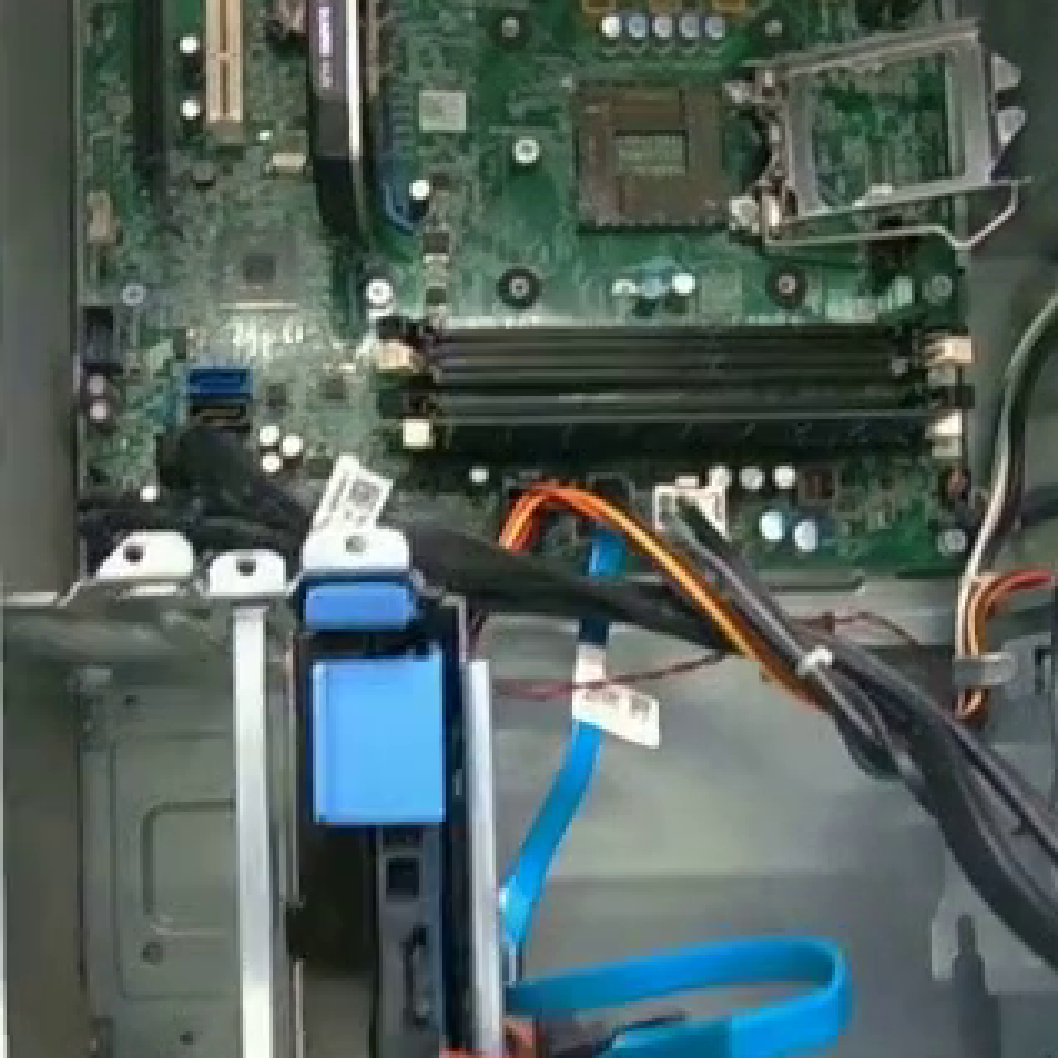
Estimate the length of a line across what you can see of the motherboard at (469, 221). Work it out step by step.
Real size ≈ 24.3 cm
Opposite edges: (78, 221), (973, 221)
Apparent size = 973 − 78 = 895 px
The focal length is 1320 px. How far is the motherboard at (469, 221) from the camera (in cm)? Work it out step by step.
Depth = focal length × real size / apparent size = 1320 × 24.3 / 895 = 35.8 cm
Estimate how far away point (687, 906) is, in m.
0.38
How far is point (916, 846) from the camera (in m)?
0.38
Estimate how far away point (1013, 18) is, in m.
0.35
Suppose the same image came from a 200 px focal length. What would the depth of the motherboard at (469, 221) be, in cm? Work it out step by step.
Depth = focal length × real size / apparent size = 200 × 24.3 / 895 = 5.4 cm
